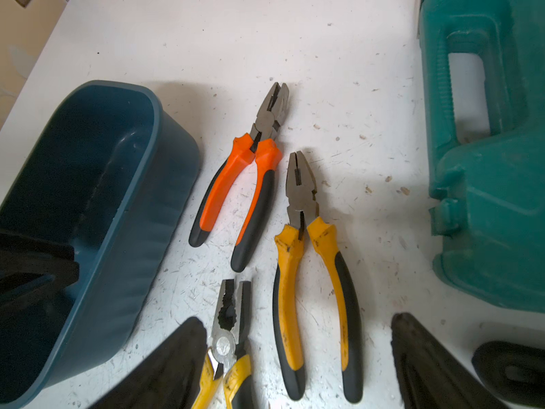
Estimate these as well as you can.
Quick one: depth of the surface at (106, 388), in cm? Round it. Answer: approximately 23 cm
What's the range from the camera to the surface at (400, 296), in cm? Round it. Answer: approximately 15 cm
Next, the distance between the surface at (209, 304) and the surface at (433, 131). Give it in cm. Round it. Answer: approximately 21 cm
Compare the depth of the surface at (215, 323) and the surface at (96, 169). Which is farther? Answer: the surface at (96, 169)
